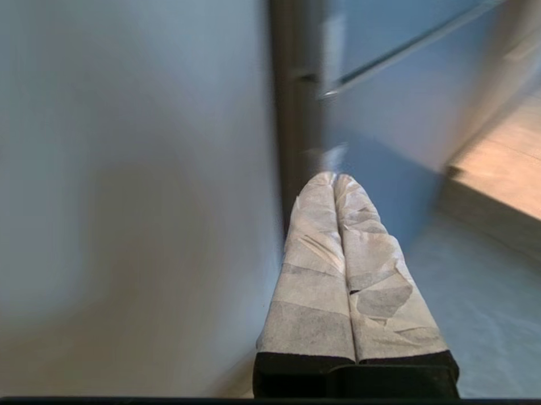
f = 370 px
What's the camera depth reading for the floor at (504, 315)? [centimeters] about 110 centimeters
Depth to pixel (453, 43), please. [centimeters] about 75 centimeters
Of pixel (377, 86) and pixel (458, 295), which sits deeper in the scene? pixel (458, 295)
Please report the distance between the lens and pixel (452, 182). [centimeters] about 154 centimeters
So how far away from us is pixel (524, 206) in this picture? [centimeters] about 141 centimeters
